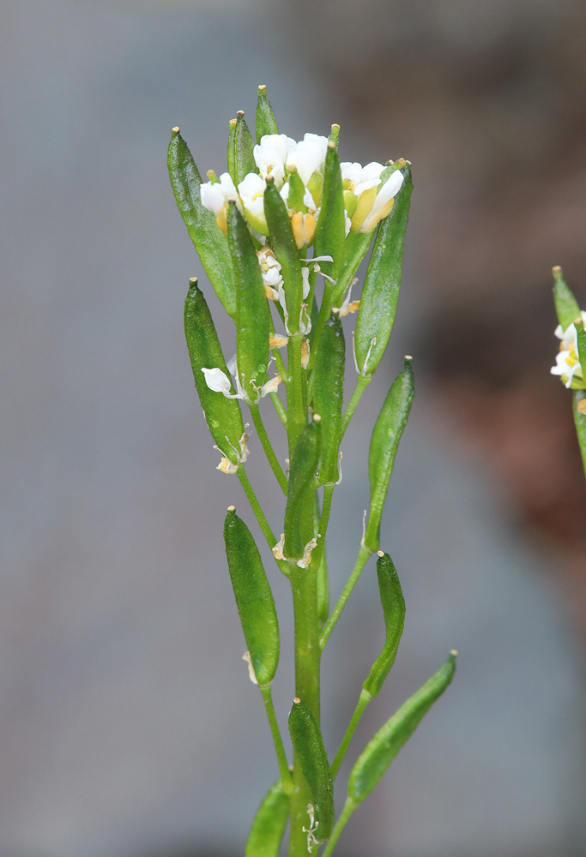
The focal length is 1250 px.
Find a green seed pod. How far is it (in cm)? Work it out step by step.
Position in the image: (383, 283)
Edges: (364, 374), (407, 171)
Size in pixels = sqrt((407 - 364)^2 + (374 - 171)^2) = 208 px
Actual size: about 1.0 cm
Depth = focal length * actual size / size in pixels = 1250 * 1.0 / 208 = 6.0 cm
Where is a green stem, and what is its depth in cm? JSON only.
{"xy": [277, 740], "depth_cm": 6.4}
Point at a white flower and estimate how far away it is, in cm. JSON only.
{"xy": [368, 194], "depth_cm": 5.8}
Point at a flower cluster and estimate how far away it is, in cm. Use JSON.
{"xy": [304, 187], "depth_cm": 5.6}
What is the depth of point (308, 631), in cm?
6.4
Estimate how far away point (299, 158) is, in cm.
5.7
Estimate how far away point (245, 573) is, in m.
0.061
